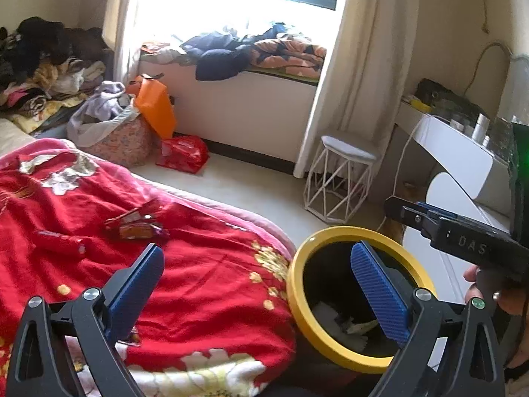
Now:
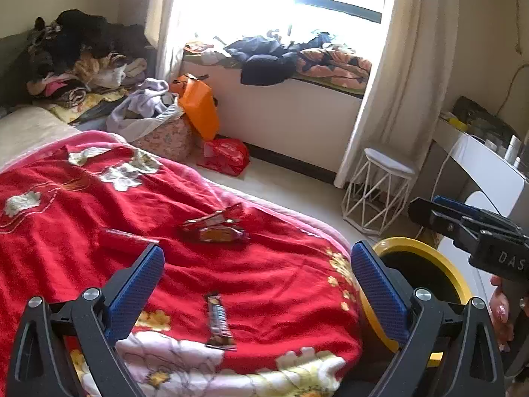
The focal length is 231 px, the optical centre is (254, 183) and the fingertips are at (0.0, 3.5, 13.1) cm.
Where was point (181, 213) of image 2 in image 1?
[106, 212]
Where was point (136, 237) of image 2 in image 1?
[64, 237]
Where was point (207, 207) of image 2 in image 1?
[128, 204]
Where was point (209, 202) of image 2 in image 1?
[132, 199]
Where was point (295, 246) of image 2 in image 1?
[217, 241]
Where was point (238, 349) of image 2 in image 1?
[144, 346]
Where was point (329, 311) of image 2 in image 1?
[246, 310]
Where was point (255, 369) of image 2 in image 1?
[163, 367]
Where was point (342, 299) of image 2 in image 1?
[266, 296]
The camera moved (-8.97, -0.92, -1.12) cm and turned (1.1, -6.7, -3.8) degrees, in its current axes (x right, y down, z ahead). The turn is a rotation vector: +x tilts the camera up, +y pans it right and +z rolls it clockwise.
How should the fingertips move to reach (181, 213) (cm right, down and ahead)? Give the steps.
In image 1: (106, 212)
Lens distortion: too large to triangulate
Depth by eye ≈ 35.6 cm
Right of the camera ≈ -11.7 cm
Down from the camera ≈ 4.7 cm
From the fingertips = (right, down, depth) − fingertips = (-11.7, 4.7, 35.6) − (0.0, 3.5, 13.1) = (-11.7, 1.2, 22.5) cm
Between the fingers? no
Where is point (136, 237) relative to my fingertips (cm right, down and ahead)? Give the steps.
In image 1: (64, 237)
Lens distortion: too large to triangulate
Depth by eye ≈ 28.1 cm
Right of the camera ≈ -16.2 cm
Down from the camera ≈ 7.3 cm
From the fingertips = (right, down, depth) − fingertips = (-16.2, 7.3, 28.1) − (0.0, 3.5, 13.1) = (-16.2, 3.8, 15.0) cm
Between the fingers? no
